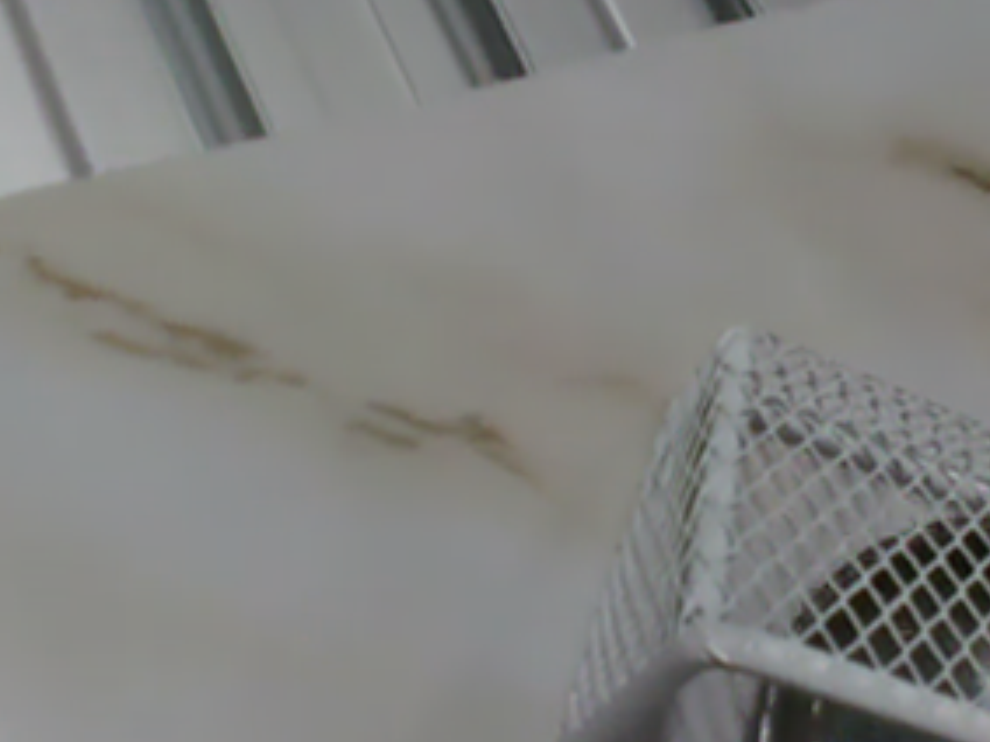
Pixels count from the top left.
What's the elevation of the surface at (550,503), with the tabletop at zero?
0mm
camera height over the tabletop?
204mm
